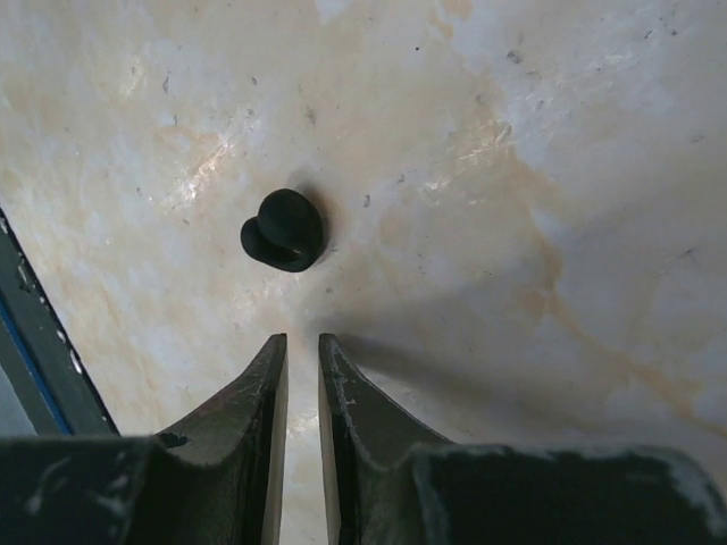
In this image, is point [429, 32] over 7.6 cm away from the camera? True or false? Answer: True.
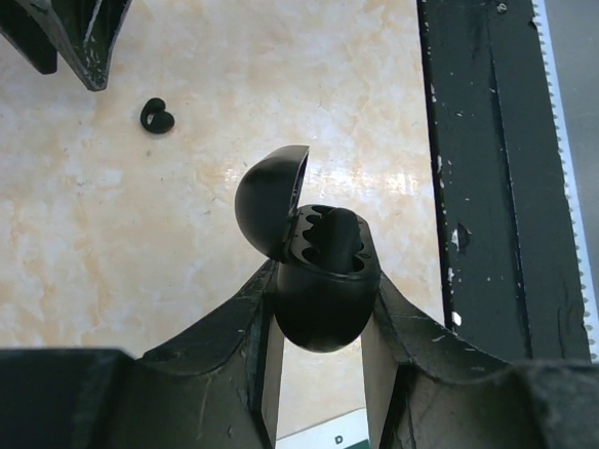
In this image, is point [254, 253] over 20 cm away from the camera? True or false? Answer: True.
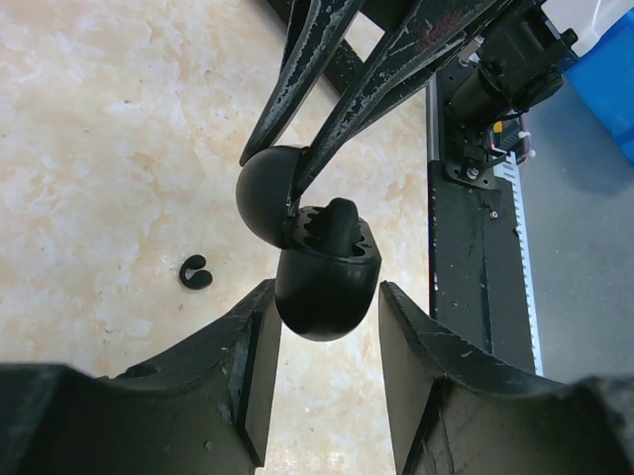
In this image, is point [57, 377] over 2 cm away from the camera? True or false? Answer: True.
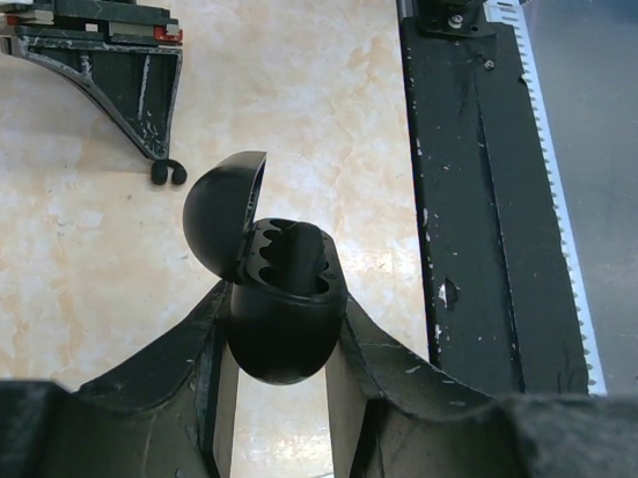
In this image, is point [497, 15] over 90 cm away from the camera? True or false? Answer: False.
